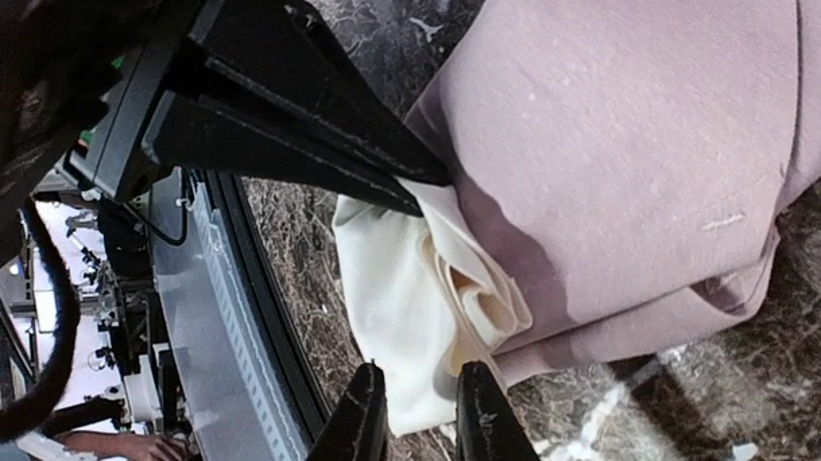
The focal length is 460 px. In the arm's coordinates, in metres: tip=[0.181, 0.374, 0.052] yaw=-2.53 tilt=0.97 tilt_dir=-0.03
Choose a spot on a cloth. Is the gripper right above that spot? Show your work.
Cloth: at (651, 85)
Spot straight below the gripper: (501, 372)
Offset right in the picture ≈ 0.041 m
Offset up in the picture ≈ 0.068 m
Picture right, in the arm's axes = (cos(yaw), sin(yaw)) = (cos(-2.53), sin(-2.53)) = (-0.819, -0.574)
Picture up, in the arm's axes = (-sin(yaw), cos(yaw)) = (0.574, -0.819)
Move = offset right · picture right + offset up · picture up = 0.041 · (-0.819, -0.574) + 0.068 · (0.574, -0.819) = (0.005, -0.079) m
Target = tip + move = (0.181, 0.374) + (0.005, -0.079) = (0.186, 0.295) m
Length of the move = √(0.005² + (-0.079)²) = 0.079 m
Lined up (within 0.02 m)? 0.079 ≥ 0.02, so no
